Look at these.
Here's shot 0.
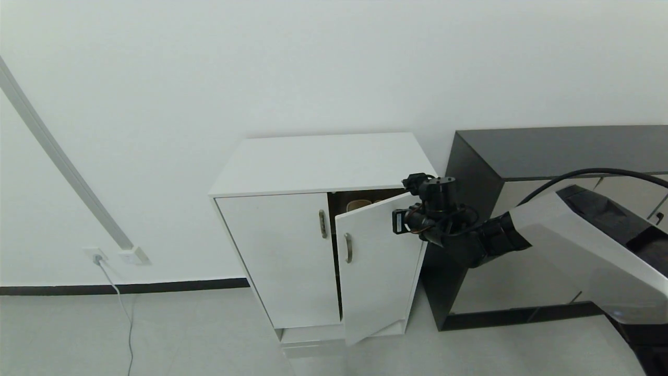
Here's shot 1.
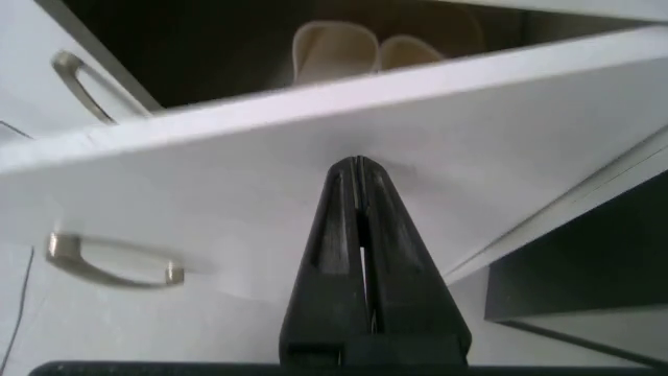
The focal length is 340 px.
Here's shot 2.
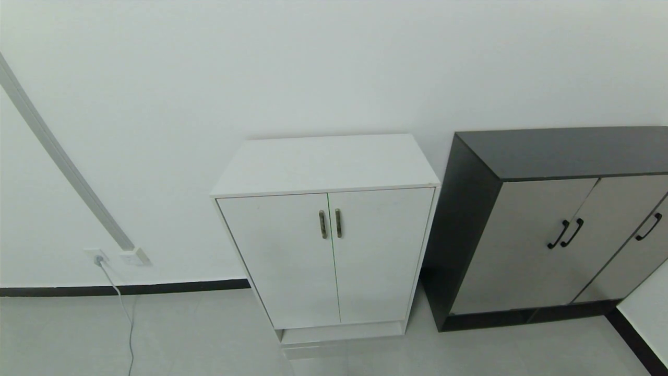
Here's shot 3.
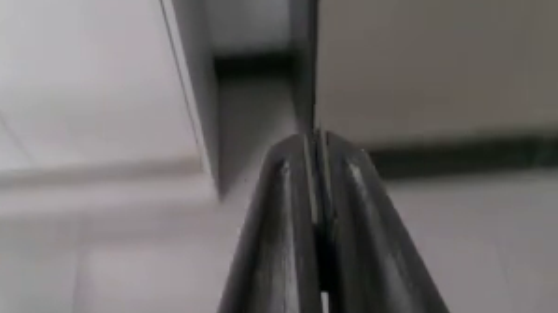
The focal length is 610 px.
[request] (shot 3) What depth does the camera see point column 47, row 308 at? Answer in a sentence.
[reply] From the lens, point column 47, row 308 is about 100.9 cm away.
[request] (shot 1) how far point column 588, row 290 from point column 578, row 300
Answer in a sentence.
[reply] The direct distance between point column 588, row 290 and point column 578, row 300 works out to 2.6 cm.
